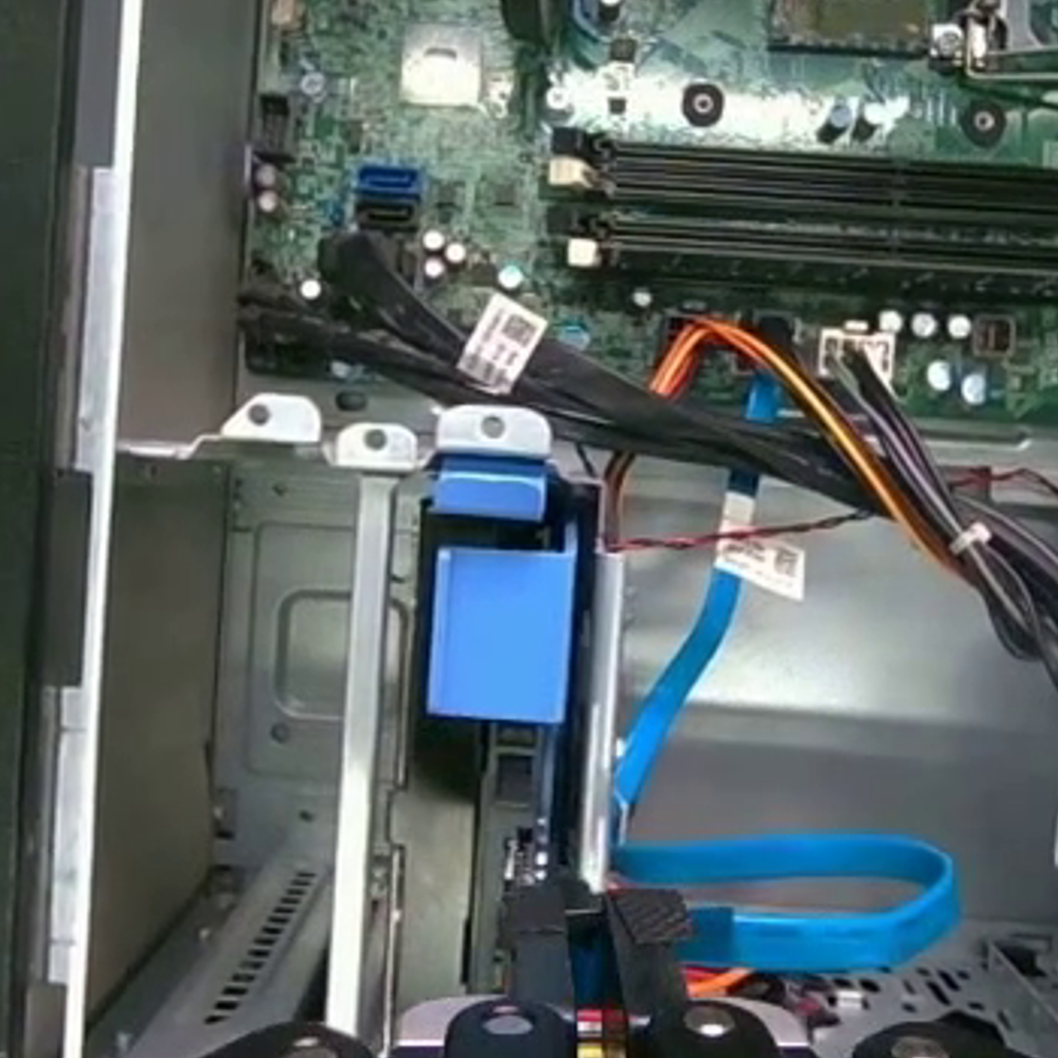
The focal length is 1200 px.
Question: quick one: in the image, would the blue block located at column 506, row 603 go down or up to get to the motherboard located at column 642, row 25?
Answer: Up.

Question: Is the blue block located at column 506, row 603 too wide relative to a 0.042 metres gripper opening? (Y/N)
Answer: N.

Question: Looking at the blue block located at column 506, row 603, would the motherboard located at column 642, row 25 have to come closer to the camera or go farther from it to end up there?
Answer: Closer.

